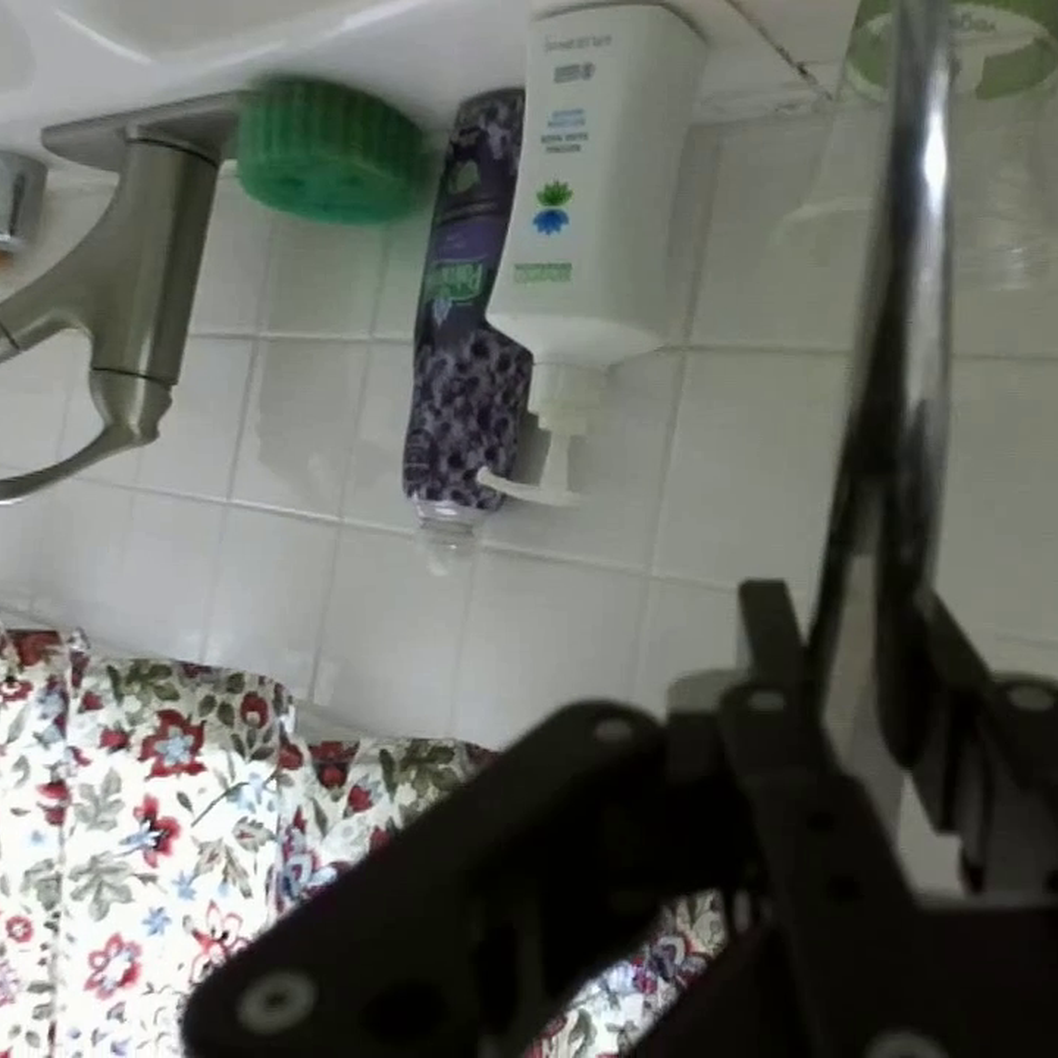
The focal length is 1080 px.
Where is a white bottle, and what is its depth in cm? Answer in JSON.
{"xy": [613, 56], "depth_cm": 43.0}
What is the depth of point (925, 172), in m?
0.142
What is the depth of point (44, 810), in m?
0.675
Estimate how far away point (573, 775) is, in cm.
11.1
